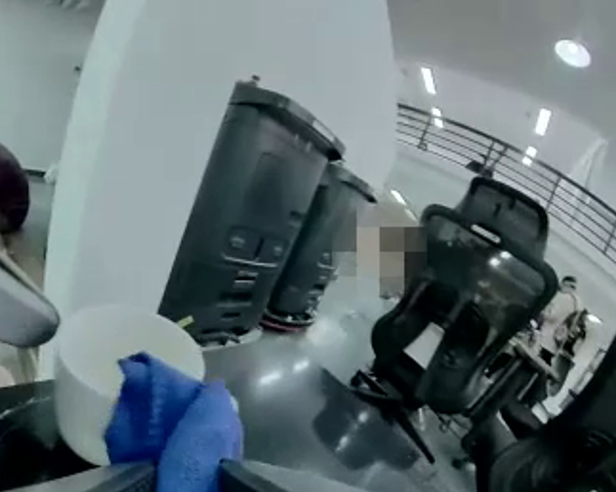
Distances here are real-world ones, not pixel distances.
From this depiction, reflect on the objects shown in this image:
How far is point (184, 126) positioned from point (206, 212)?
41.0cm

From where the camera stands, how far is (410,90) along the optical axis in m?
5.734

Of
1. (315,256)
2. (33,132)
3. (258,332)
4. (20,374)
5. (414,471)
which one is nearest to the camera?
(414,471)

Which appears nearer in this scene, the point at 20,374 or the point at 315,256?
the point at 20,374

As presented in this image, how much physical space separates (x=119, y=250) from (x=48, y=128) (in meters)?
3.564

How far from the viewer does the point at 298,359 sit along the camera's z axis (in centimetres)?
37.6

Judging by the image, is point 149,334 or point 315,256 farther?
point 315,256

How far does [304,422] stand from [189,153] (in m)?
0.529

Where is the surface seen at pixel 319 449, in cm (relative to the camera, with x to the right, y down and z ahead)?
(2.3, 18.3, 23.4)

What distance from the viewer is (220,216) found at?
0.920 meters

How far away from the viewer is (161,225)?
56.8 centimetres

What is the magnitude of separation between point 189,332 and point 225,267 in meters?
0.284

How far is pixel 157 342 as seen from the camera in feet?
0.458

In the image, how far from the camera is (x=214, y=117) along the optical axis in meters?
0.576

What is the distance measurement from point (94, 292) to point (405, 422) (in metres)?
1.313

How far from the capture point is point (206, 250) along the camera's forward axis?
919 mm

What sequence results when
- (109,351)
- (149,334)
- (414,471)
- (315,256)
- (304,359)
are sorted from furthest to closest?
(315,256), (304,359), (414,471), (149,334), (109,351)

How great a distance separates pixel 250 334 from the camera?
4.327ft

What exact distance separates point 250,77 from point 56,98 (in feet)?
10.759

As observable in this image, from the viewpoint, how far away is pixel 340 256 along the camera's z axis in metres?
1.956

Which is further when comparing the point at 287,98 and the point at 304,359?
the point at 287,98

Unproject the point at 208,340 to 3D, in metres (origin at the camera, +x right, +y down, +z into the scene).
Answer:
(-0.380, 0.370, 1.054)

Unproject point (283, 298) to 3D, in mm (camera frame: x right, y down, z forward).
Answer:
(-135, 298, 1678)
